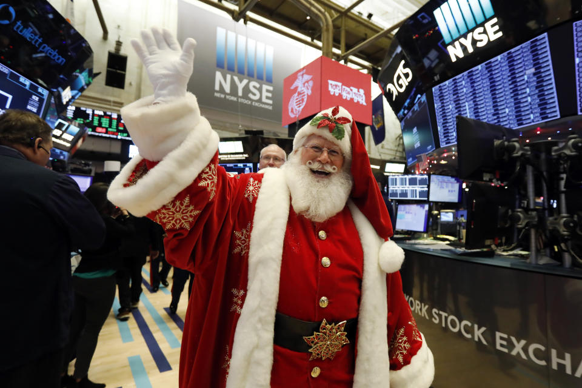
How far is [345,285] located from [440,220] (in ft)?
14.8

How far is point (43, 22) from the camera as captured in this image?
10.2ft

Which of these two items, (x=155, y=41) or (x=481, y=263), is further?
(x=481, y=263)

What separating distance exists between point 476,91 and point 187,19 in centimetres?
542

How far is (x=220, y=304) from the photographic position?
1069mm

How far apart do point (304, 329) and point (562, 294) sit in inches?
60.1

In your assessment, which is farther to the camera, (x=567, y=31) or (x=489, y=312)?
(x=567, y=31)

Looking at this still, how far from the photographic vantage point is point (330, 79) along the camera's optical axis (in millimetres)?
3959

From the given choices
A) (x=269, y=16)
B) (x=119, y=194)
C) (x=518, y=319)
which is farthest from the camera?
(x=269, y=16)

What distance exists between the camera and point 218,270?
1.05 metres

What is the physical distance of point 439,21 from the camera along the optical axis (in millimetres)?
3576

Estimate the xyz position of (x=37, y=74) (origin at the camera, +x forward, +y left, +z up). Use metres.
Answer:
(3.37, 2.91, 1.37)

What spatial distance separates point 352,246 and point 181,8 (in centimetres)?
647

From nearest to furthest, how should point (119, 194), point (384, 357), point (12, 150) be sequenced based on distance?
1. point (119, 194)
2. point (384, 357)
3. point (12, 150)

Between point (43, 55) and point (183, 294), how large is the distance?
3768 mm

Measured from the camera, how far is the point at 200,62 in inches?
242

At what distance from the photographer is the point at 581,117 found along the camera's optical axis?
8.57 feet

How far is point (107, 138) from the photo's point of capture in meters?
6.87

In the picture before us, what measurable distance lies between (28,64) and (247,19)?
378 cm

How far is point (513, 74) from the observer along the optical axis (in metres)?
3.03

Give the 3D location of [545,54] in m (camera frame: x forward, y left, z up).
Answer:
(2.74, -2.39, 1.31)

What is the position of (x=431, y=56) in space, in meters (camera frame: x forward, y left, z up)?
(3.83, -1.83, 1.80)

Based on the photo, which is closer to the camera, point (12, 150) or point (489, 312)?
point (12, 150)
